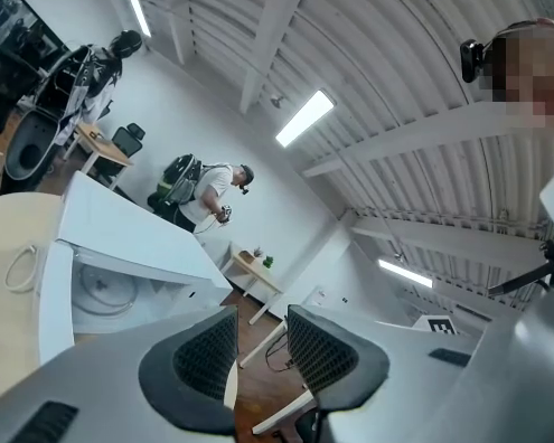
Depth-wise, the point at (310, 139) exceeds the point at (330, 120) by 0.7 m.
The vector from the point at (330, 120) to the point at (105, 244) has a length of 2.6 m.
Along the camera's viewing axis, the point at (105, 244) is 0.2 m out.
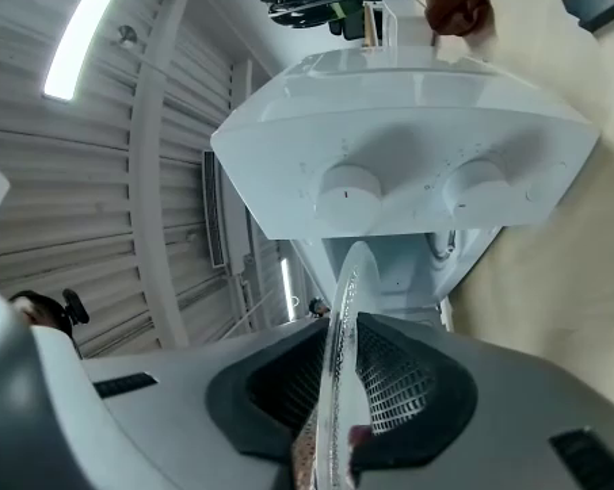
Depth-wise, the point at (209, 61) exceeds the point at (507, 118) by 2.2 m.
The vector from the point at (264, 173) to the point at (267, 35) has a length of 3.7 m.
Along the camera's viewing axis, the point at (198, 210) is 2.6 m out.
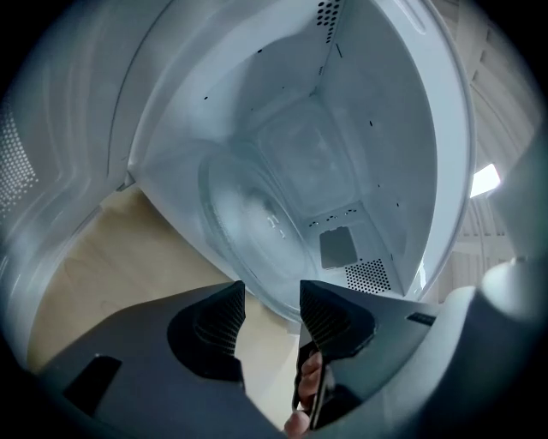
The vector from the point at (229, 119) to the point at (298, 159) has a length of 0.2 m.
Along the camera's viewing axis, the point at (298, 159) is 0.3 m out.
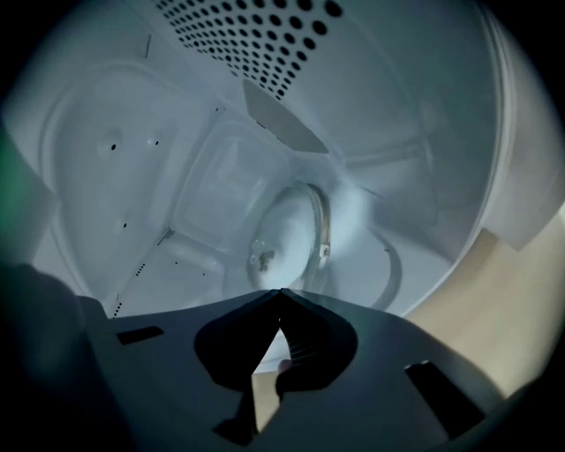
The vector from the point at (207, 132) to the point at (202, 267) has a length of 0.3 m.
Along the camera's viewing axis, the point at (207, 132) is 0.2 m out.
